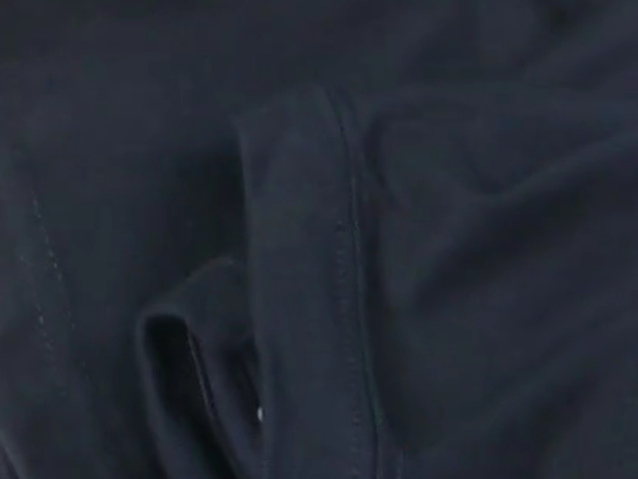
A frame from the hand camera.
Which one is farther, camera-wise: the surface at x=567, y=48 or the surface at x=22, y=367?
Answer: the surface at x=567, y=48
The surface at x=361, y=309 closer than 0.1m to the lens?
Answer: nope
Where along the depth axis is the surface at x=618, y=440, counting from the camera? Round it.
Answer: ~0.27m
Estimate how far from the lens the surface at x=10, y=274 is. Round it.
Answer: ~0.28m
Please report the distance between the lens and the surface at x=174, y=446. Round it.
Answer: ~0.27m
